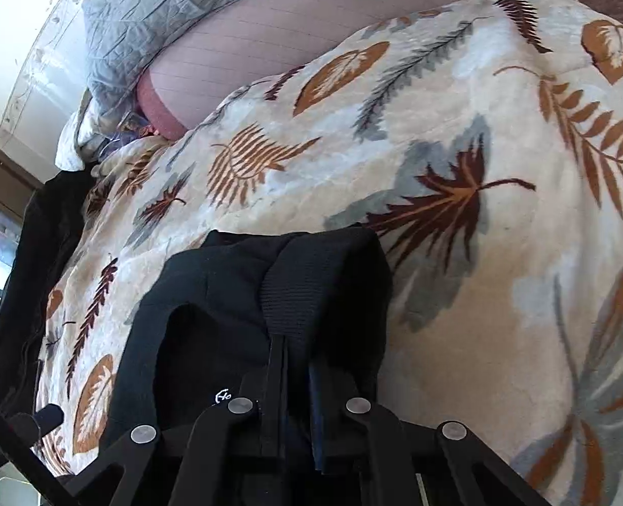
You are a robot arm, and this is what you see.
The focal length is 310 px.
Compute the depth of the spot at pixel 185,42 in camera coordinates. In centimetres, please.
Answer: roughly 47.9 centimetres
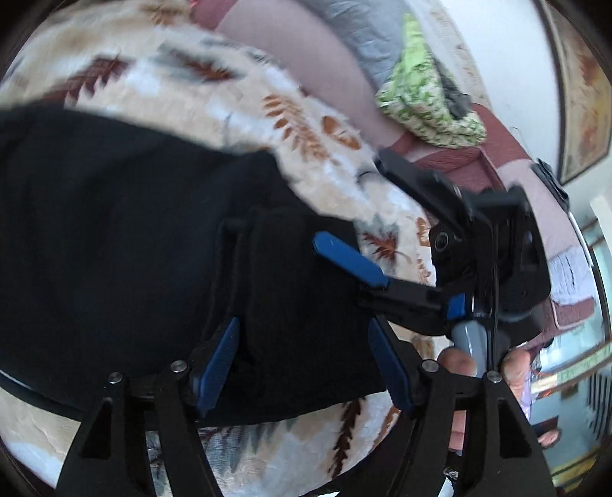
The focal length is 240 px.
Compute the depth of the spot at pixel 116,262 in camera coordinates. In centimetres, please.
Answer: roughly 9.5 centimetres
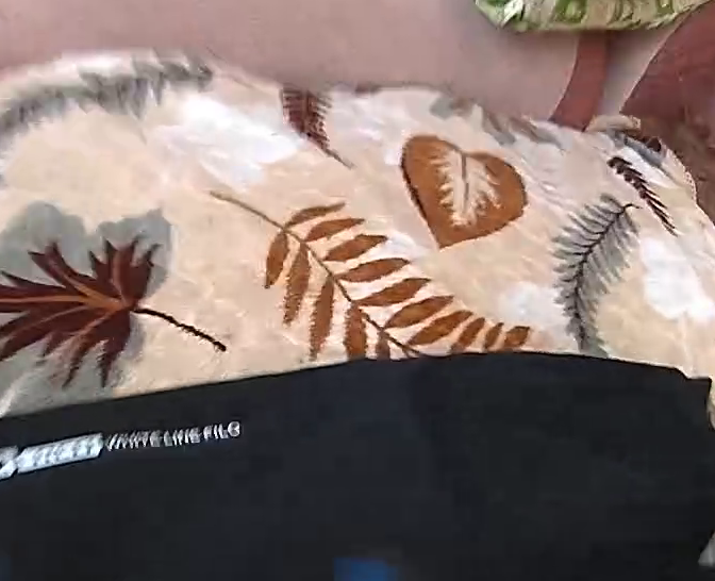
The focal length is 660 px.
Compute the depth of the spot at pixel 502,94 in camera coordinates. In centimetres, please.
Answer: roughly 65.8 centimetres
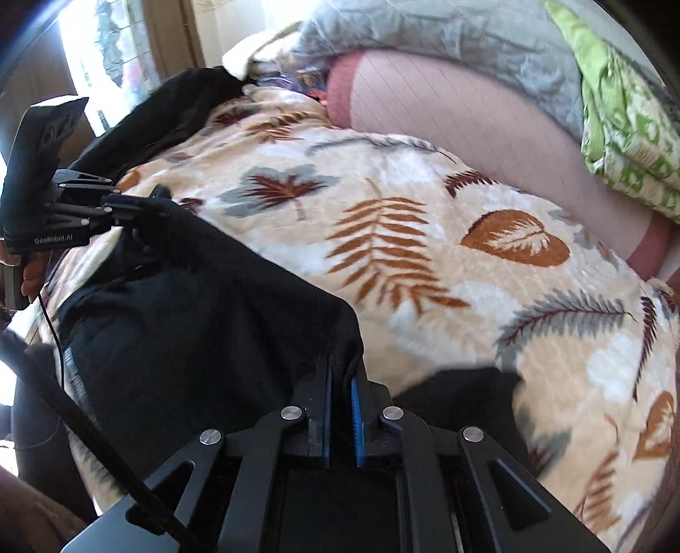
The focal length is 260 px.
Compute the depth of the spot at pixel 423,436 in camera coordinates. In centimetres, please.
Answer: roughly 5.9 centimetres
